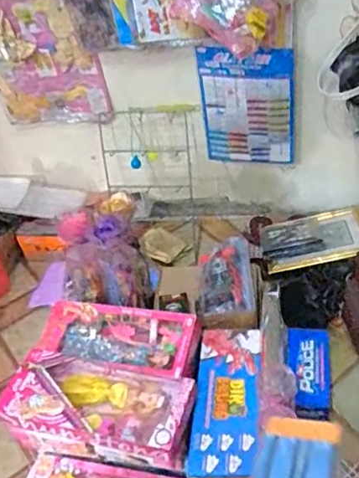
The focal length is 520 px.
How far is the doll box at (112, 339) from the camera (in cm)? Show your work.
Edge pixels: (42, 332), (198, 345)
Physical size ≈ 32.4 cm
Size in pixels = √((198 − 42)² + (345 − 332)²) = 157 px
Distance = focal length × physical size / size in pixels = 520 × 32.4 / 157 = 107.3 cm
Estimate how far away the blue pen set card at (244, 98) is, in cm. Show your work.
Edge pixels: (224, 48), (224, 162)
Physical size ≈ 30.8 cm
Size in pixels = 162 − 48 = 114 px
Distance = focal length × physical size / size in pixels = 520 × 30.8 / 114 = 140.5 cm
